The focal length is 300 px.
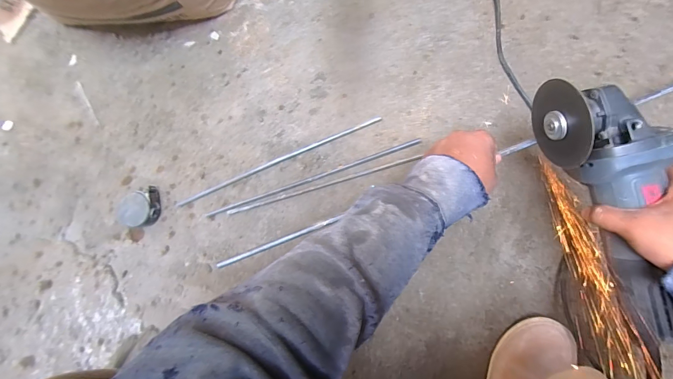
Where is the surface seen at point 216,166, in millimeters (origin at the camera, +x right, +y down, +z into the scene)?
(-219, -41, 549)

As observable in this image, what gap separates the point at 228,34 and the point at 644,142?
0.598 meters

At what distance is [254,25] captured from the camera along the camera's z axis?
21.28 inches

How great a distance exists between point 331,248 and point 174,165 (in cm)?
45.0

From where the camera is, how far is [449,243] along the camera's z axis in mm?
481

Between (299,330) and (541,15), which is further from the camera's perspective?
(541,15)

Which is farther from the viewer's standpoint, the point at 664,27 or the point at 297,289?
the point at 664,27

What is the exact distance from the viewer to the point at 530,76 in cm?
47.6

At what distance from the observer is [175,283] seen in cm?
55.9

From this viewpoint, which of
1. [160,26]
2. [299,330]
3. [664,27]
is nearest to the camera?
[299,330]

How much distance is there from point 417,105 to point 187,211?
0.449 metres

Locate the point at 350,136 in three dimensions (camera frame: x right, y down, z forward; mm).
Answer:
(24, -90, 513)

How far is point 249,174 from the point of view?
1.758ft

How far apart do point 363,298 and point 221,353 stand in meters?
0.102

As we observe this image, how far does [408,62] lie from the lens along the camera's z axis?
1.635ft

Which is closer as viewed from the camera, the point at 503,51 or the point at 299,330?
the point at 299,330

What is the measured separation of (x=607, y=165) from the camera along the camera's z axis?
0.939 ft

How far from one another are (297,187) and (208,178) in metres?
0.169

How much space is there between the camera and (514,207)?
46.9cm

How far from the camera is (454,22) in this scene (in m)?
0.493

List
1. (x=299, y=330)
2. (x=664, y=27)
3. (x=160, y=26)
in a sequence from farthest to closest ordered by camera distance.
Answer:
(x=160, y=26) > (x=664, y=27) > (x=299, y=330)

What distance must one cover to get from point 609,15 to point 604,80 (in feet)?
0.330

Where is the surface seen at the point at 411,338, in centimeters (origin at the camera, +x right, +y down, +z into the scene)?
(11.9, 23.8, 48.1)
